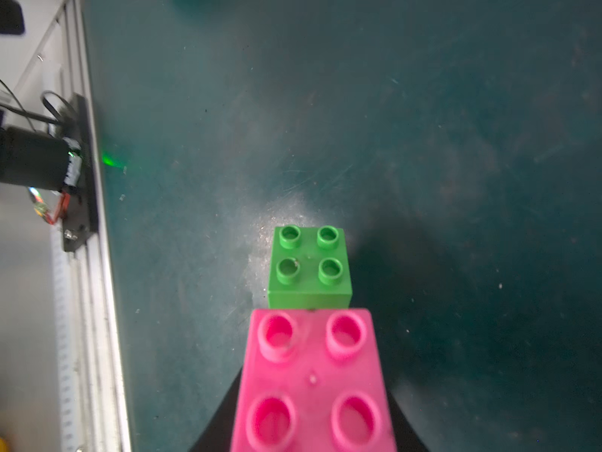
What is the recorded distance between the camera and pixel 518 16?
0.125 metres

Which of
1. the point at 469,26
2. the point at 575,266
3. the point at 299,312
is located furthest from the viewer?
the point at 469,26

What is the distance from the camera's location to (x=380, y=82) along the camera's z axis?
0.507 feet

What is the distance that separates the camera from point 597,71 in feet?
0.362

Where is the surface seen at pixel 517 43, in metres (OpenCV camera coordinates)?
(0.108, -0.085, 0.124)

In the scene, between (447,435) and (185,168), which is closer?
(447,435)

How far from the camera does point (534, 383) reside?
0.111 meters

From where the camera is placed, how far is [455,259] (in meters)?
0.128

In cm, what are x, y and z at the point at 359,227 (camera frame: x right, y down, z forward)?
(3.5, 0.1, 15.2)

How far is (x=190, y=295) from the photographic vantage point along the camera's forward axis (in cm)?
21.4

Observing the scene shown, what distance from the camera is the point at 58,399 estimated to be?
0.981ft

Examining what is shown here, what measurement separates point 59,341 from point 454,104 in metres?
0.458

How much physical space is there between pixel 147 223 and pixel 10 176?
0.167 meters

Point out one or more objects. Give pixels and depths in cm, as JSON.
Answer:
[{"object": "pink brick", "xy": [313, 379], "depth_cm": 6.4}, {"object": "green brick", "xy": [309, 266], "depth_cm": 9.4}]

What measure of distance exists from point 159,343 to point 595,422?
0.275m

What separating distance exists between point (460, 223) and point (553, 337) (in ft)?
0.186

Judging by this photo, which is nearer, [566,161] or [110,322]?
[566,161]

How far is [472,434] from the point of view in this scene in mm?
119
